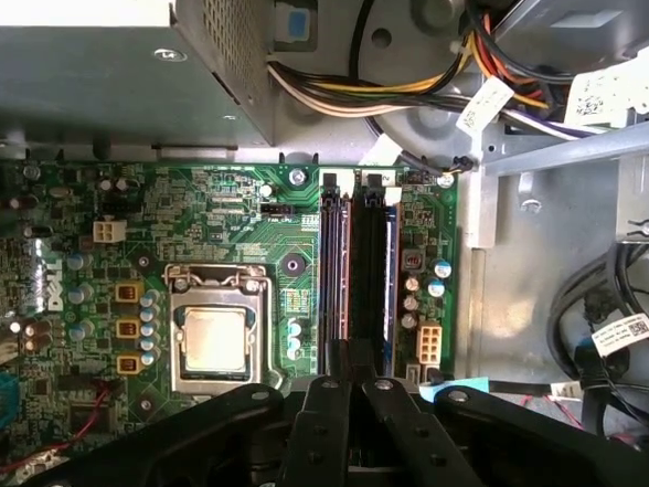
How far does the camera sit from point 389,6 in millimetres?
217

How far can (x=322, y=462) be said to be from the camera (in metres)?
0.081

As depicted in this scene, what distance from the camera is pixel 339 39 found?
21.7cm

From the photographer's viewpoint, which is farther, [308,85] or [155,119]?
[308,85]

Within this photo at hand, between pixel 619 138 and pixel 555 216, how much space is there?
12.4 centimetres

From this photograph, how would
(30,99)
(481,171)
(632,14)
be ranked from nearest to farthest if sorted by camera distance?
(30,99), (632,14), (481,171)

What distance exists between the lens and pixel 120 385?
0.221 meters

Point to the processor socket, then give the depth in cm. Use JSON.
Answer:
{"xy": [216, 338], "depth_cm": 21.5}

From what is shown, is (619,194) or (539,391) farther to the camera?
(539,391)

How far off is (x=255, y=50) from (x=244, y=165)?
0.216 ft

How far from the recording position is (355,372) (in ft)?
0.448

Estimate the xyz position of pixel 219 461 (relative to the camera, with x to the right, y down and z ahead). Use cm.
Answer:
(-2.4, 5.0, 9.9)

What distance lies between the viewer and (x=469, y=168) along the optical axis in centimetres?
21.2

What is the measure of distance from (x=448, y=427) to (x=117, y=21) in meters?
0.113

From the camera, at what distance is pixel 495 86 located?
0.183 meters

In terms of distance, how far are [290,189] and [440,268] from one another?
82mm

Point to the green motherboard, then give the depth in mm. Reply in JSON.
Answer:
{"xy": [237, 226], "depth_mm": 216}

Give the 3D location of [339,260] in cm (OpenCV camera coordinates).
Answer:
(0.7, 0.8, 21.0)

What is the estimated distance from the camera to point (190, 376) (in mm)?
219

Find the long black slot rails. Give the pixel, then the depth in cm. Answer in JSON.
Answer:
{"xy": [371, 272], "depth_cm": 20.4}
